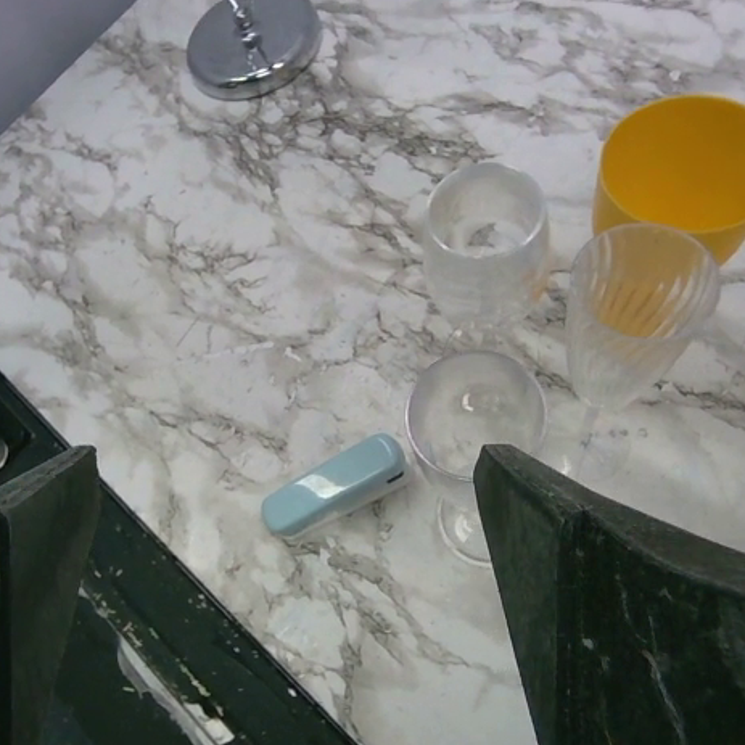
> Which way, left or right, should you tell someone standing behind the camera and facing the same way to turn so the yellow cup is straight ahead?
right
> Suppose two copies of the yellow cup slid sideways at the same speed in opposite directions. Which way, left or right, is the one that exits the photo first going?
right
